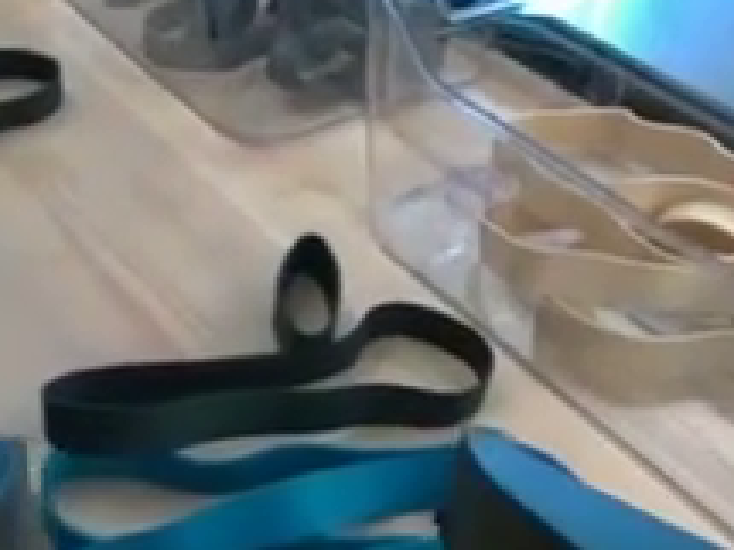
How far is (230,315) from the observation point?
0.393 metres

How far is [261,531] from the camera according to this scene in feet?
0.986

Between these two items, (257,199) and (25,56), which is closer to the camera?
(257,199)

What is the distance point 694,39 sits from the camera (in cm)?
263.3

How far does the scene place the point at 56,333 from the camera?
14.81 inches

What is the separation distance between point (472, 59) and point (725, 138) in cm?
12.7

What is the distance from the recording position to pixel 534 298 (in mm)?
397

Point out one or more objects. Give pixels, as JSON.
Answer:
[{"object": "blue band", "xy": [254, 517]}]

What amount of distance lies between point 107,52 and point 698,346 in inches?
12.33

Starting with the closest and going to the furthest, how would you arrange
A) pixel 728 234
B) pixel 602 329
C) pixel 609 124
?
pixel 602 329
pixel 728 234
pixel 609 124

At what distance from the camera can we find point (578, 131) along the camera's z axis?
1.654 feet

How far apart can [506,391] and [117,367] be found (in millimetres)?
128

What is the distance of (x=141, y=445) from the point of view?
1.043 feet

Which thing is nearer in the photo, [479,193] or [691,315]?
[691,315]

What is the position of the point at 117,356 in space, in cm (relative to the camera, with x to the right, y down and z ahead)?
(-8.5, 2.8, 37.0)

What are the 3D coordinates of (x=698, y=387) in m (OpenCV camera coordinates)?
(0.104, 0.037, 0.386)

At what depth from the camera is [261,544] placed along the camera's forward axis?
300mm

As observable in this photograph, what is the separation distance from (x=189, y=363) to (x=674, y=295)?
0.524 ft
